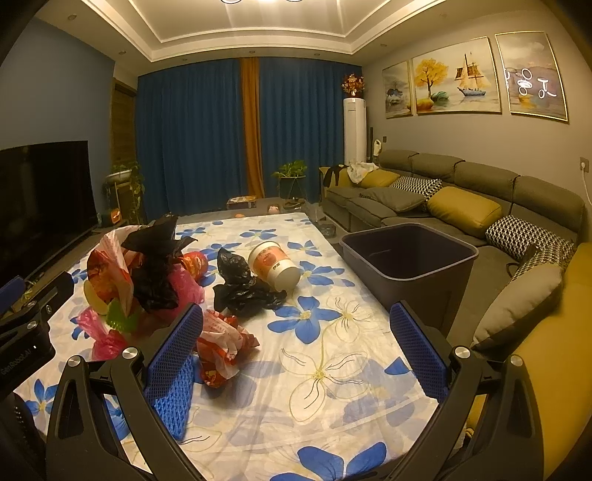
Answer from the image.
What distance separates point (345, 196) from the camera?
about 2.30 m

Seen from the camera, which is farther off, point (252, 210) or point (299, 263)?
point (252, 210)

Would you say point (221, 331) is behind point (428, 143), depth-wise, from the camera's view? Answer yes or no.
no

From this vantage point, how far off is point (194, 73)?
about 2.52 m

